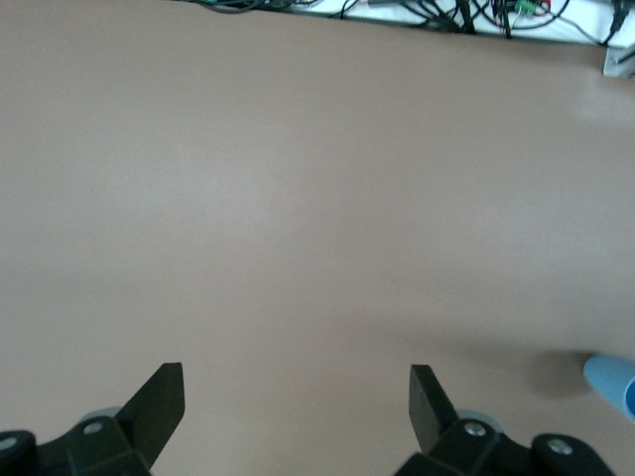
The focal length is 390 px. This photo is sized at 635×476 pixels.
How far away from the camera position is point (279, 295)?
621 mm

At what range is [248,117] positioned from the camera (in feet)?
2.02

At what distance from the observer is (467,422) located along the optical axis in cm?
10.9

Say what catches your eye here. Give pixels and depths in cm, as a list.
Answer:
- cup (614, 381): 52.6 cm

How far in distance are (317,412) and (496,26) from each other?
0.67 meters

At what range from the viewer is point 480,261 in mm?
605

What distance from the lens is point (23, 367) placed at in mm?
643

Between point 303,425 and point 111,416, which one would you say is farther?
point 303,425

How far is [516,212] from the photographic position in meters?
0.60

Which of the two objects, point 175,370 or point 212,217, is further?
point 212,217

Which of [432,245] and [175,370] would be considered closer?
[175,370]

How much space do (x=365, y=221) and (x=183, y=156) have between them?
31.4 cm

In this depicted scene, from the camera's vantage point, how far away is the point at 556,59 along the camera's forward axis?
59.3cm

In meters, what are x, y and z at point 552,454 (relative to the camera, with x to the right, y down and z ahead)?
(0.057, 0.053, 0.094)

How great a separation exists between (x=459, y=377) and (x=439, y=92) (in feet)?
1.49

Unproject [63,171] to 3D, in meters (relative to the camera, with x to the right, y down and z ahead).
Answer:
(-0.426, -0.118, 0.632)

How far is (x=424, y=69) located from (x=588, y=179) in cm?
30.9

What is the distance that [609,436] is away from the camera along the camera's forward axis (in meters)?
0.60
